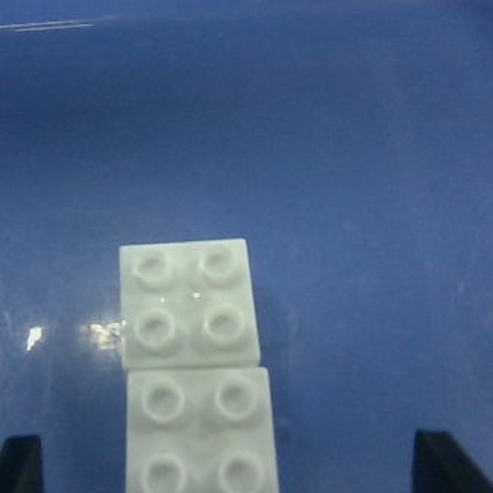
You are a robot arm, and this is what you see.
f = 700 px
Query: Q: how far are the fingertips from the block at (x=202, y=466) (centimeters)?
Result: About 1.3 cm.
